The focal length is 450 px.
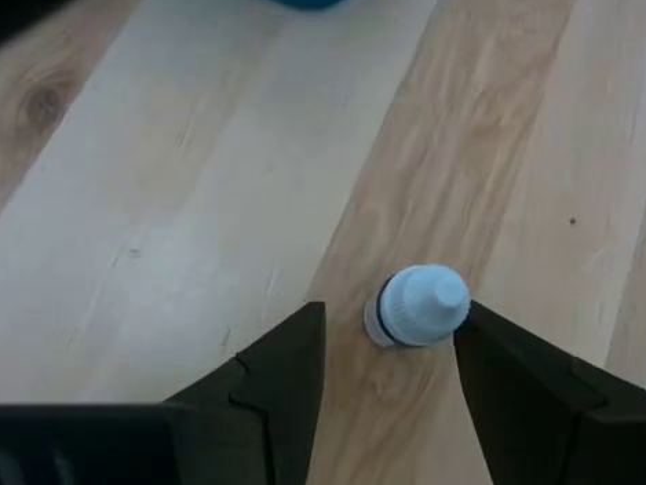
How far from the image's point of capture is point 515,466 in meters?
0.072

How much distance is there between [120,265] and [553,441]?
0.115 metres

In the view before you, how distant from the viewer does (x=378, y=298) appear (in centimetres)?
11.8

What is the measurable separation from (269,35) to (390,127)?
0.050 m

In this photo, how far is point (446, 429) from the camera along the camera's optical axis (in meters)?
0.124

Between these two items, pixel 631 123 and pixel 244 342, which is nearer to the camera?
pixel 244 342

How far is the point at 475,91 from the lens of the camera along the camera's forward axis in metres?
0.148

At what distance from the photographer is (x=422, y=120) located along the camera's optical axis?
0.144 meters

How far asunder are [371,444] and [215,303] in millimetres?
59

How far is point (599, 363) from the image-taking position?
5.12 inches

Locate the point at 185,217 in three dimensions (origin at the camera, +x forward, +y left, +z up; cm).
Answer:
(13.4, 4.0, 0.7)

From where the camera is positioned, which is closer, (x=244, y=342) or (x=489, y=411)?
(x=489, y=411)

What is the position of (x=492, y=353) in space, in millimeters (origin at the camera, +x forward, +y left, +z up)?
(79, -31, -20)

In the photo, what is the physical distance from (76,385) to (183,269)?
0.041 meters

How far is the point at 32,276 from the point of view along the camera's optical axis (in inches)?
5.05

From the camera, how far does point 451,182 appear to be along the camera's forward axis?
140 mm

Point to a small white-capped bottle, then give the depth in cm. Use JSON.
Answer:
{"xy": [422, 306], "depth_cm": 9.7}

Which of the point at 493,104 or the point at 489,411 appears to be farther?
the point at 493,104
